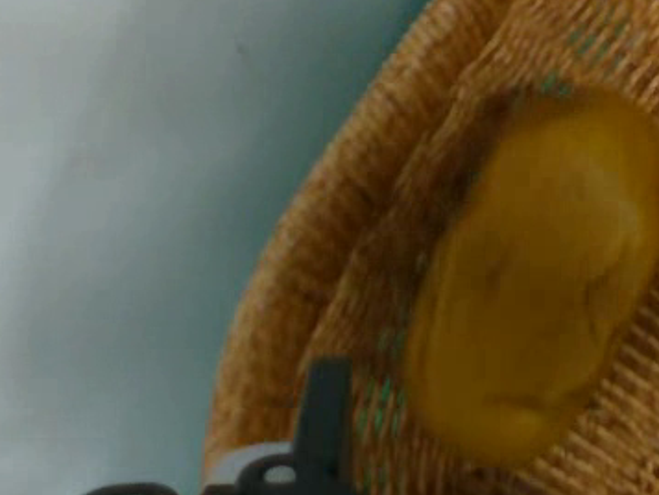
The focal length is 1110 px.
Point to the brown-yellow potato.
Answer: (543, 270)
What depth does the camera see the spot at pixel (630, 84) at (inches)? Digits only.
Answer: 11.2
